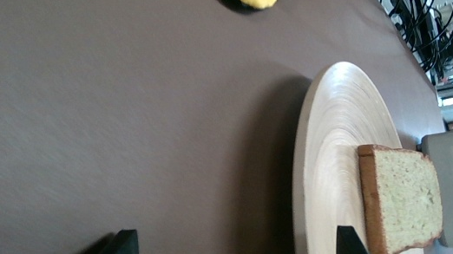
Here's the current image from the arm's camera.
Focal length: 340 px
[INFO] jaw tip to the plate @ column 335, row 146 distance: 0.17 meters
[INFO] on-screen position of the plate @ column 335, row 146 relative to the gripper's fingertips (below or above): above
